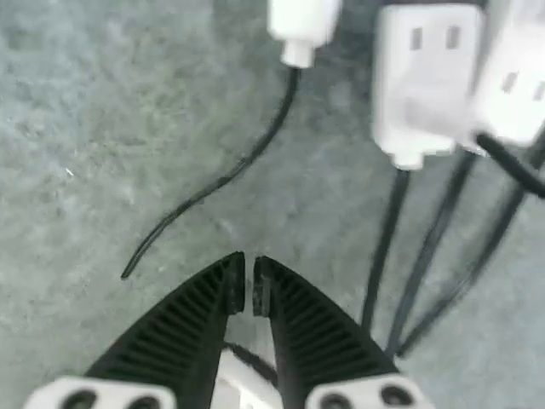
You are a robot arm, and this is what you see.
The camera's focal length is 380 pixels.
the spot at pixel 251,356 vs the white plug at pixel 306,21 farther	The spot at pixel 251,356
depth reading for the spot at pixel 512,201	167 millimetres
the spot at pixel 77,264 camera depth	183 millimetres
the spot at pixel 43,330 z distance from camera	200 millimetres
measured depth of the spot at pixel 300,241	176 millimetres
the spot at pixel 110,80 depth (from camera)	149 millimetres
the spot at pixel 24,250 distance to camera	180 millimetres
